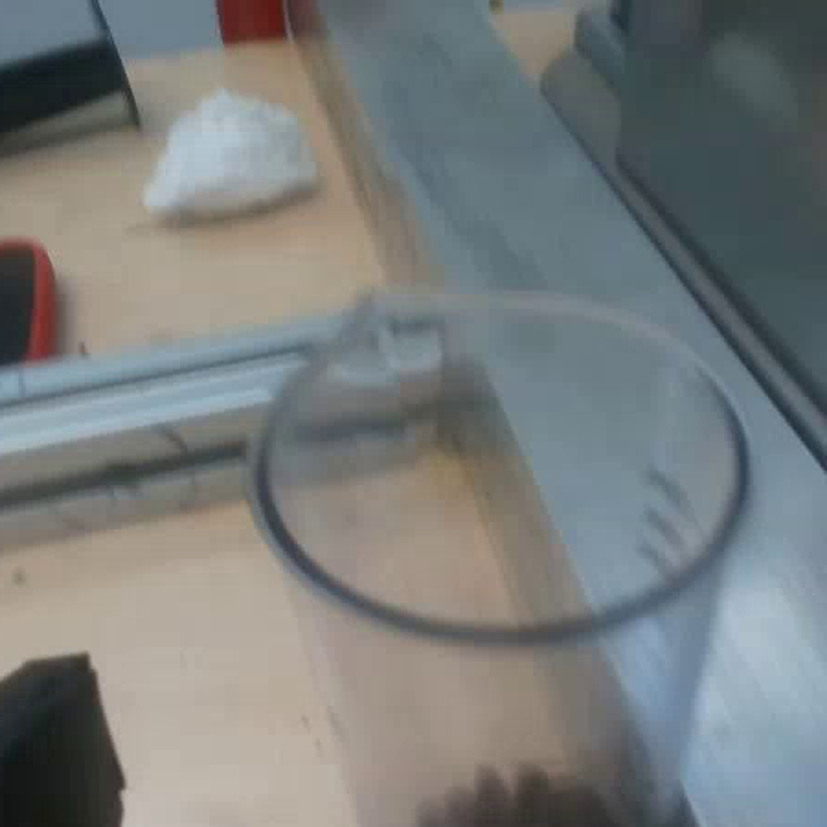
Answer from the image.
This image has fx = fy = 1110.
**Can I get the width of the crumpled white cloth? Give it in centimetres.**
5.0 cm.

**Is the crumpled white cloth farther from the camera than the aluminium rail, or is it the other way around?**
The crumpled white cloth.

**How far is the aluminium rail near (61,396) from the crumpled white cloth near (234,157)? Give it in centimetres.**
12.4 cm.

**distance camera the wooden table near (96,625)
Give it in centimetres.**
24.5 cm.

